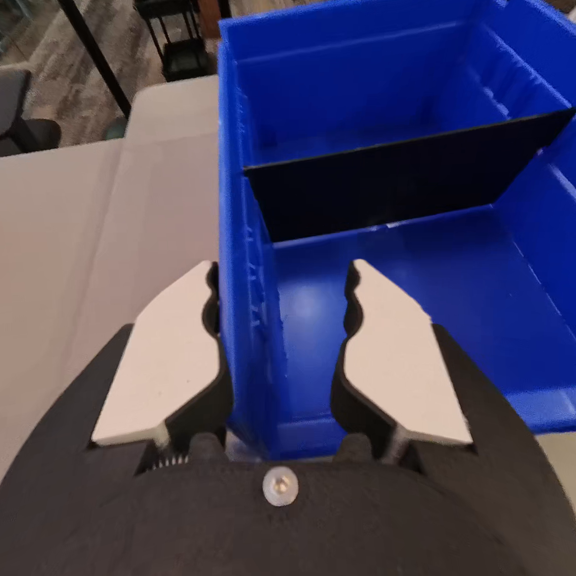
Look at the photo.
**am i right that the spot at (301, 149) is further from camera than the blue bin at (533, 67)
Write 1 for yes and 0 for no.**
1

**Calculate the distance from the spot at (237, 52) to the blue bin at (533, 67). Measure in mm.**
About 211 mm

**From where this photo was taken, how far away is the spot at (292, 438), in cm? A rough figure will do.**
About 13 cm

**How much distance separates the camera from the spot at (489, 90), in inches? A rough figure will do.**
About 9 in

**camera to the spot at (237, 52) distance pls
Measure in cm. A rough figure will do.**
About 23 cm

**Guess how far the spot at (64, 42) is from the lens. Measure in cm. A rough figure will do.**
About 223 cm

